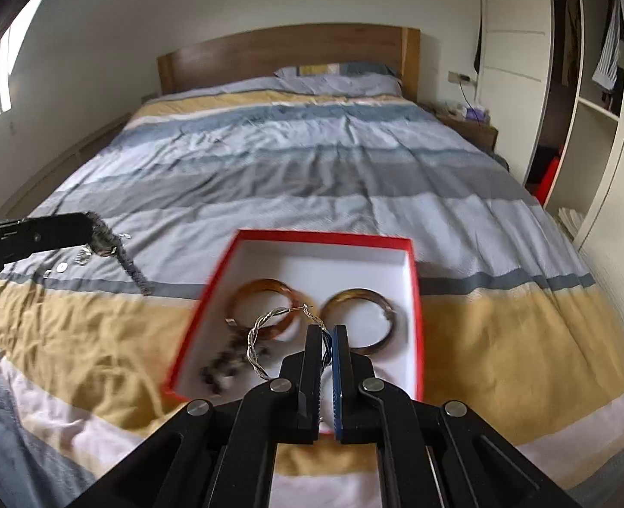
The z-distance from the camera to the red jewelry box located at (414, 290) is 233 millimeters.
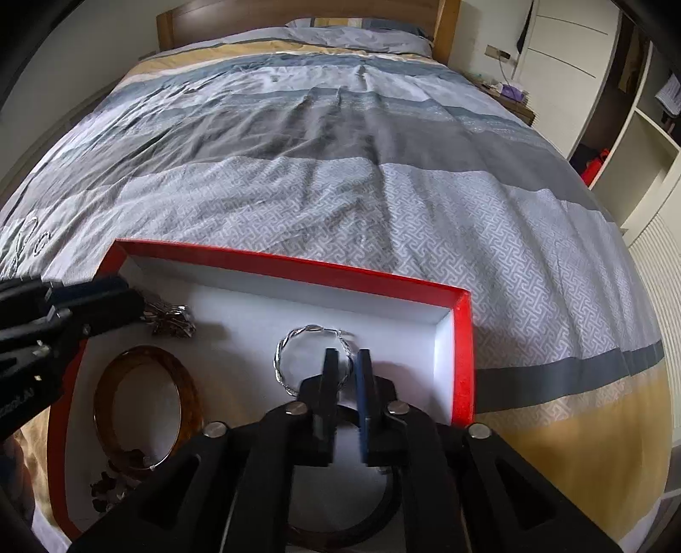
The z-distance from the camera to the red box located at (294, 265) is 113 millimeters.
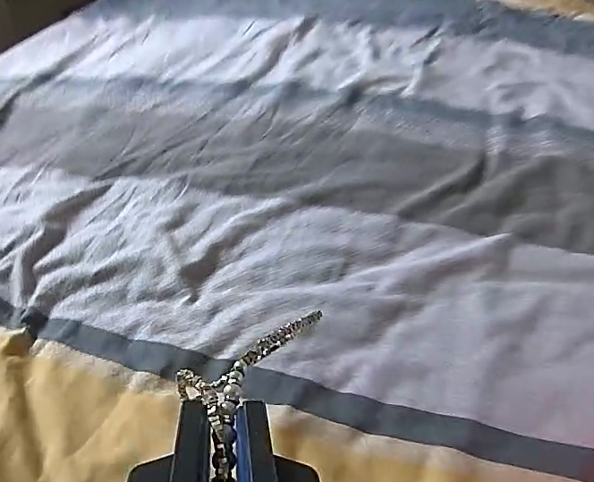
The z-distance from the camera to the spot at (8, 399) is 307 millimeters.
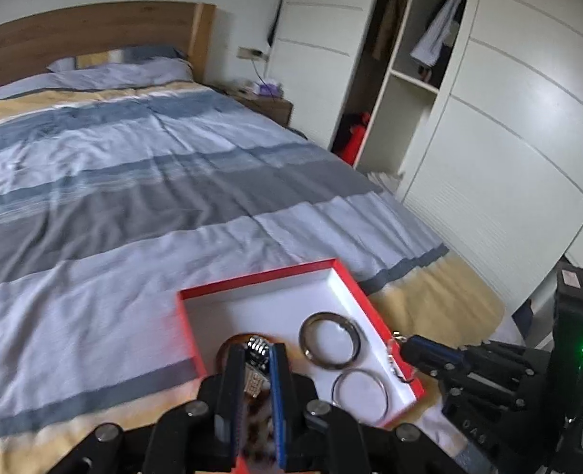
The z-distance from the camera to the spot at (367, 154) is 1565 millimeters.
